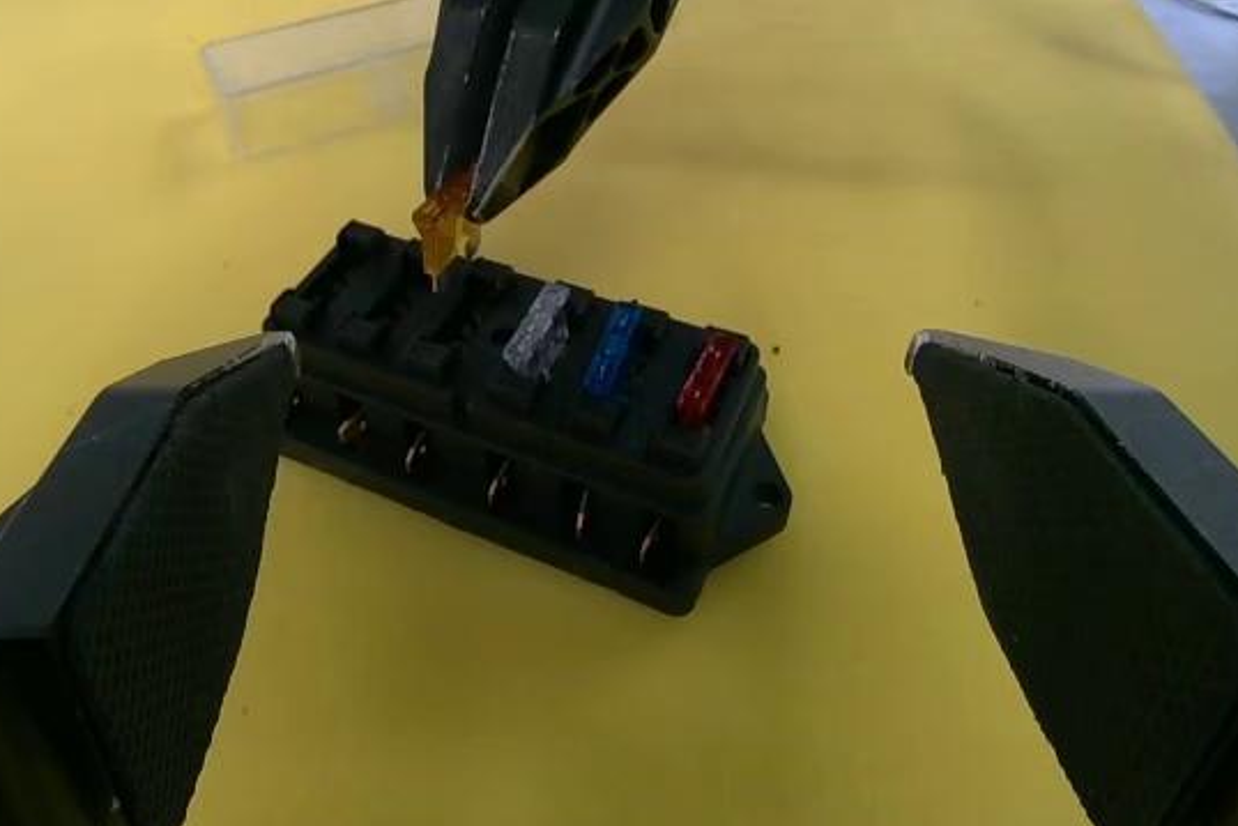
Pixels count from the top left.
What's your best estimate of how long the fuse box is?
approx. 10.4 cm
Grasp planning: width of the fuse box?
approx. 5.0 cm
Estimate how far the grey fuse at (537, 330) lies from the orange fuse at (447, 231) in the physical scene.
approx. 2.7 cm
